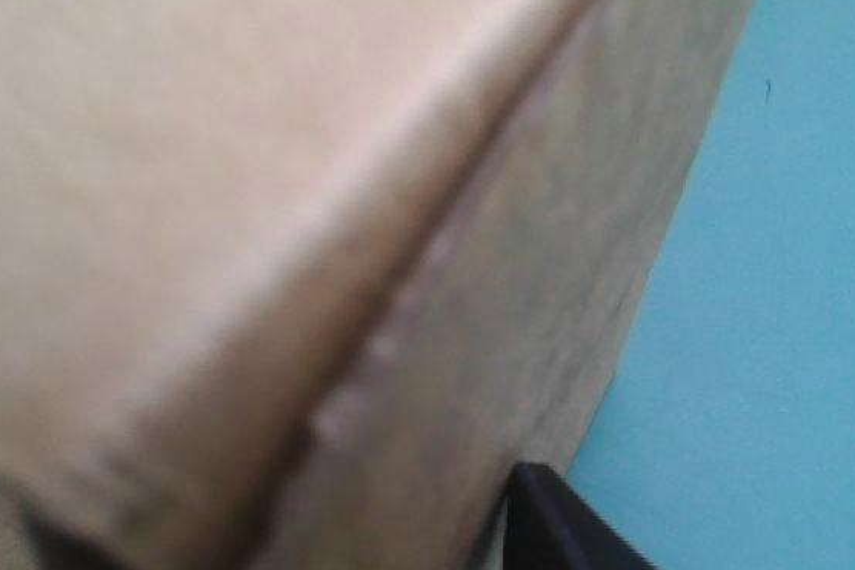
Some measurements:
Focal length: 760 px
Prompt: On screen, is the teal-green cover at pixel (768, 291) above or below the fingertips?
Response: Above.

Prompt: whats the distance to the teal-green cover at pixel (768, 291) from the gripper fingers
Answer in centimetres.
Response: About 15.7 centimetres.

